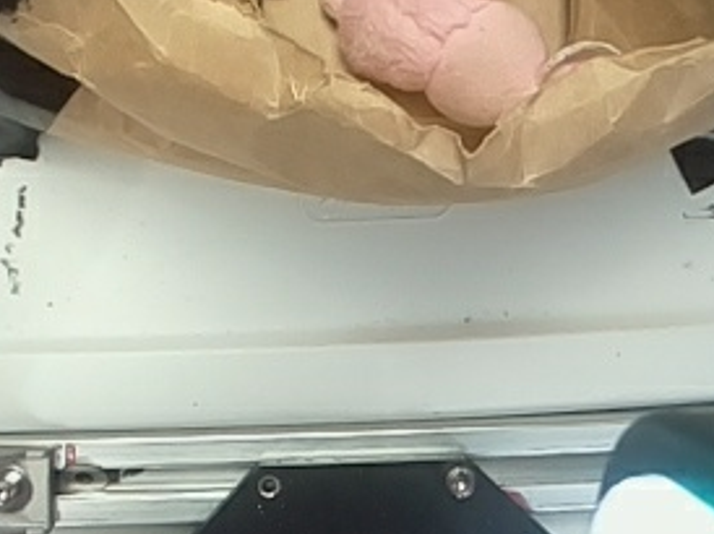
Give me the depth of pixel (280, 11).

It's roughly 27.9cm from the lens.

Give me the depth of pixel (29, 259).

It's roughly 27.4cm from the lens.

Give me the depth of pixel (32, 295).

It's roughly 27.4cm from the lens.

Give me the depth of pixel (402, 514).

It's roughly 26.0cm from the lens.

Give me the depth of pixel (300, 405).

It's roughly 27.9cm from the lens.

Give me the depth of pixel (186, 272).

It's roughly 27.8cm from the lens.

